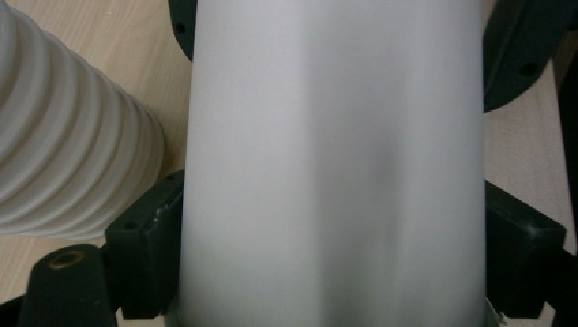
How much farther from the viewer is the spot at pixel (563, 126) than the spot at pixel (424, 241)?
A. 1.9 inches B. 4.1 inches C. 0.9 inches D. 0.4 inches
B
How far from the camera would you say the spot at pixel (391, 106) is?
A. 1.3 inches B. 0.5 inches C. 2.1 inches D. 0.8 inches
C
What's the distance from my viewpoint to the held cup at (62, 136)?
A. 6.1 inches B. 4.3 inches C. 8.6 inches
B
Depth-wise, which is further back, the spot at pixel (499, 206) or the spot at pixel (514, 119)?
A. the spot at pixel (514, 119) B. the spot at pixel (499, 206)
A
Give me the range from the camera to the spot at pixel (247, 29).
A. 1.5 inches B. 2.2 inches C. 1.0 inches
B
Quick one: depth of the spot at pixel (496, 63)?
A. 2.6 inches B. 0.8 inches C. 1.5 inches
A
